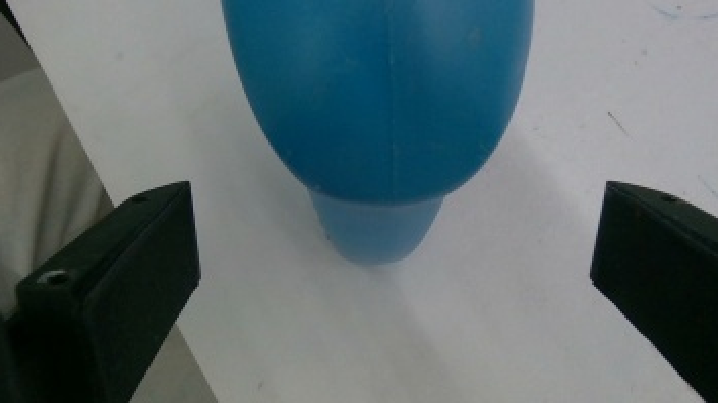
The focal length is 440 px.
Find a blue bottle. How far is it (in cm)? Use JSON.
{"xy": [379, 17], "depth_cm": 5.8}
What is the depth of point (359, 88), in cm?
6.3
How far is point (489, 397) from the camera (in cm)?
19.5
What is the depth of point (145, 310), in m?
0.074
